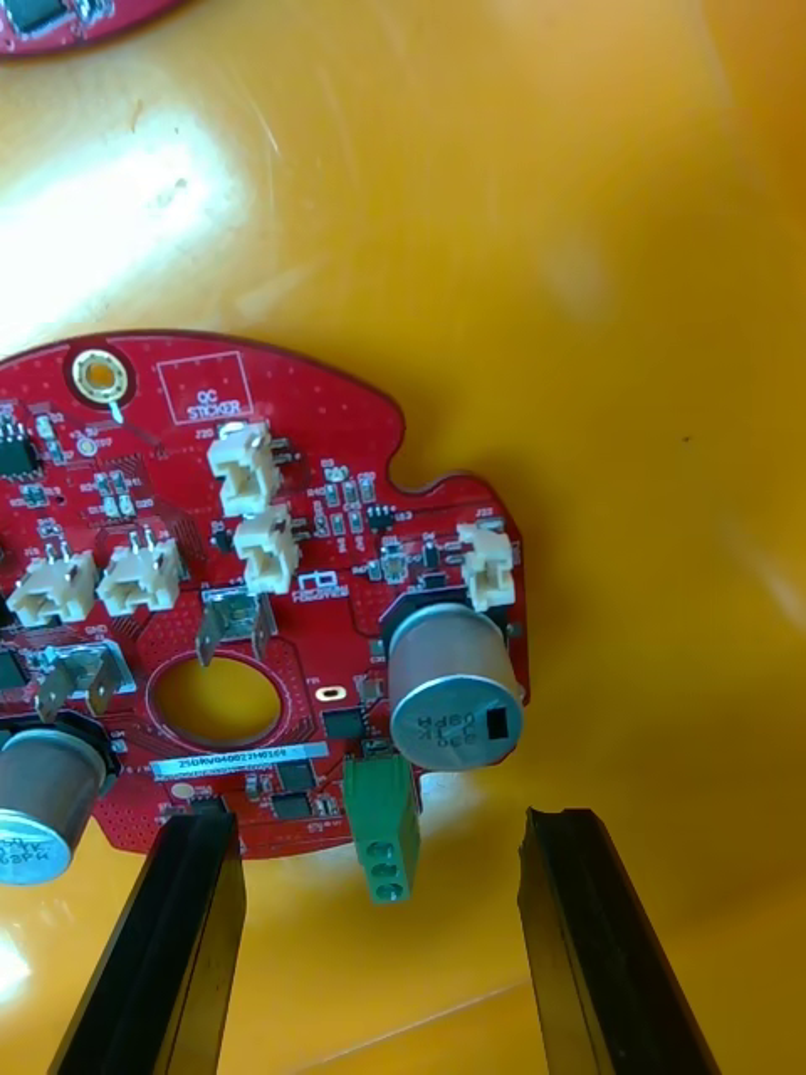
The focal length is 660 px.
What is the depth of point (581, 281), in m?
0.084
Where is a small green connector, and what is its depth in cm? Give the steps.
Pixel: (385, 813)
Opposite edges: (374, 754), (398, 901)
Apparent size = √((398 - 374)² + (901 - 754)²) = 149 px
Physical size ≈ 2.1 cm
Depth = focal length · physical size / apparent size = 660 · 2.1 / 149 = 9.3 cm
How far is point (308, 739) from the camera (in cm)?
10.1
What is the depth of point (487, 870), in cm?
11.9
